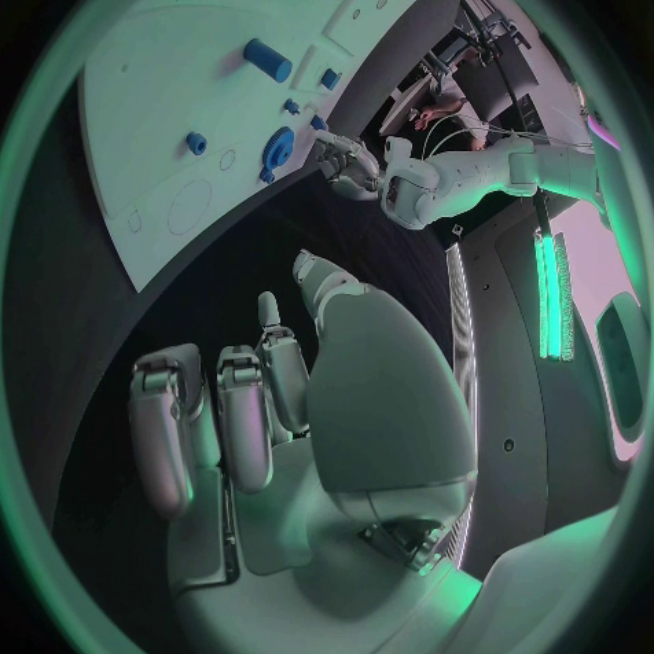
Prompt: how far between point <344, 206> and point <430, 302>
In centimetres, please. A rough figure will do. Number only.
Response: 101

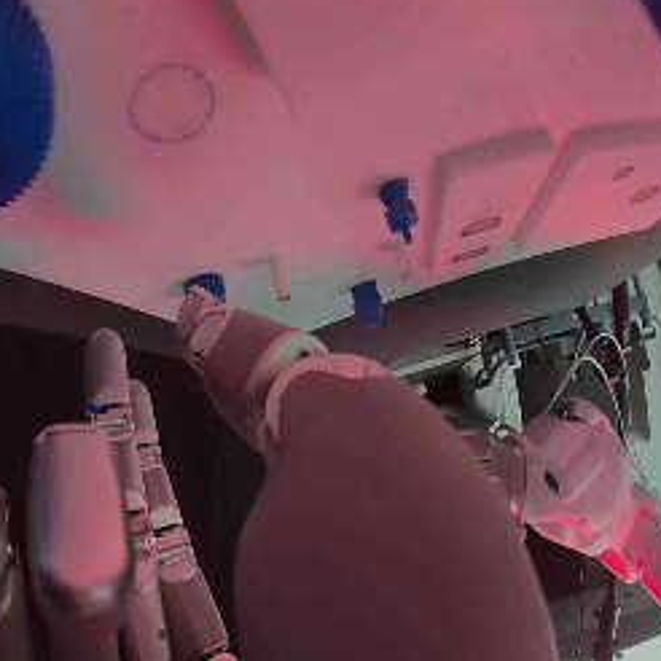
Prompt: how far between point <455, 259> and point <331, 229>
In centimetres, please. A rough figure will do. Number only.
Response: 10

